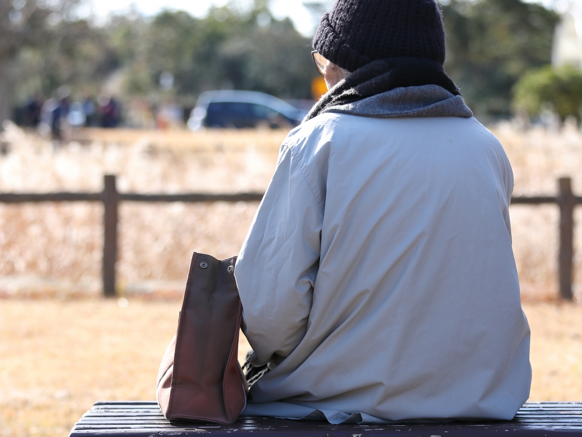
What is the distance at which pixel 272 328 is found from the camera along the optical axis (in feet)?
6.46

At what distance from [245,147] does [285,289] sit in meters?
7.93

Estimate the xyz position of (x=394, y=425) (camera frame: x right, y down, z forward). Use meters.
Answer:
(0.23, 0.46, 2.01)

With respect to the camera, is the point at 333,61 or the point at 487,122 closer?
the point at 333,61

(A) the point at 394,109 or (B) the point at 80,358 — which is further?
(B) the point at 80,358

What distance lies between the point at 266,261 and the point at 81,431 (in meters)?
0.56

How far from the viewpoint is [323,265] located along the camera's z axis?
6.39ft

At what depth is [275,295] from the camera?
1.93m

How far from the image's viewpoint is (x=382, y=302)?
198 cm

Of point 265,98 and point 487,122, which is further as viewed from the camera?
point 265,98

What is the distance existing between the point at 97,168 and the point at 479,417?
678cm

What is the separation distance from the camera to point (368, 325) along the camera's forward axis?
197cm

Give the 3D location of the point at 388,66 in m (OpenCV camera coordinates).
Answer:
(0.22, -0.34, 2.02)

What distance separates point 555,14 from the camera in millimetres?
32976

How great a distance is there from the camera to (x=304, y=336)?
6.61 ft

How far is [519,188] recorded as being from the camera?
8.50 metres

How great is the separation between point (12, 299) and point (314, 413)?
5245 mm

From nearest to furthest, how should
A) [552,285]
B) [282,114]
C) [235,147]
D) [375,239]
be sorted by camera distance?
[375,239]
[552,285]
[235,147]
[282,114]

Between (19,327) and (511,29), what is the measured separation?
100ft

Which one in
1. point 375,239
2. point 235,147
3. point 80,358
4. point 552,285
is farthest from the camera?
point 235,147

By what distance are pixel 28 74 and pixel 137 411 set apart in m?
30.8

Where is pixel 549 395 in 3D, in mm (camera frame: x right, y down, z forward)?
(1234, 843, 4319)

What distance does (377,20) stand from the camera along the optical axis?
202 centimetres
